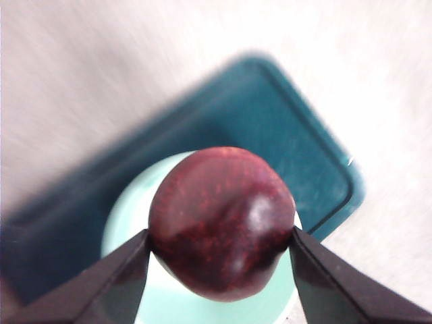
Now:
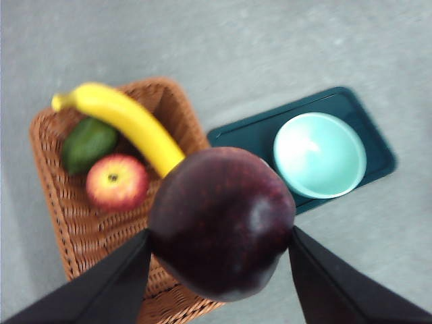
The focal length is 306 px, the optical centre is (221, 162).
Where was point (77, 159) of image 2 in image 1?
out of view
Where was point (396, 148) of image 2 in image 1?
[361, 151]
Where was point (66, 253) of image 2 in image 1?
out of view
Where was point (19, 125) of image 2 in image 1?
out of view
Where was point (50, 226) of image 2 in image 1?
out of view
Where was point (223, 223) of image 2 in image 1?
moved
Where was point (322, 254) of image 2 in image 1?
on the gripper
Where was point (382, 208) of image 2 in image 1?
hidden
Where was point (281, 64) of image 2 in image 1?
[130, 33]
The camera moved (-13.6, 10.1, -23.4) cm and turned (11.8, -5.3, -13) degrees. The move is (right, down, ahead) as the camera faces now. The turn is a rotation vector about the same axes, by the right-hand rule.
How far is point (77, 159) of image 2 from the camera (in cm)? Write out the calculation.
In image 1: out of view, so can't triangulate
Estimated depth ≈ 37.0 cm
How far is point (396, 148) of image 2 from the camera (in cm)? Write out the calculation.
In image 1: (361, 151)
Lens distortion: small
Corrected for the turn = (361, 151) rotated by (-11.8, 5.3, 13) degrees = (392, 253)
Shift in y = 253 − 148 = 105 px
Pixels from centre = 253 − 162 = 91 px
Depth = (focal length × move down − pixels from centre × move ahead) ÷ shift = (306 × 10.1 − 91 × (-23.4)) ÷ 105 = (3090.6 − (-2129.4)) ÷ 105 = 5220 ÷ 105 = 49.7 cm
